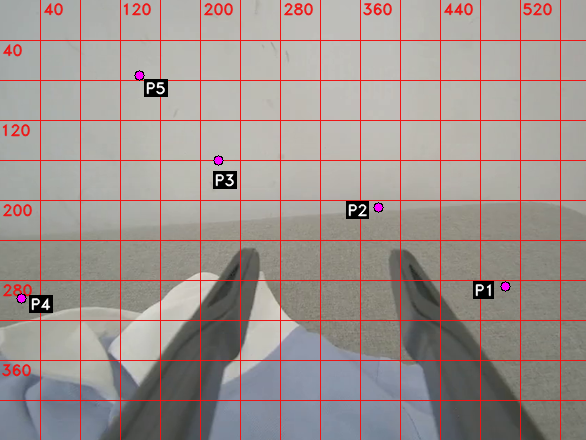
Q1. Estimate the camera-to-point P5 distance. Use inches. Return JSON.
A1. {"estimate_in": 19.9}

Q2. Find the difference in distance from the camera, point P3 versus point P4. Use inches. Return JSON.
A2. {"estimate_in": 9.0}

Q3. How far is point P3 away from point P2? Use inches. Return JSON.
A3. {"estimate_in": 11.6}

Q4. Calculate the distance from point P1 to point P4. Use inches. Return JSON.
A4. {"estimate_in": 18.4}

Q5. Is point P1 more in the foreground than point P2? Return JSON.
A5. {"estimate": true}

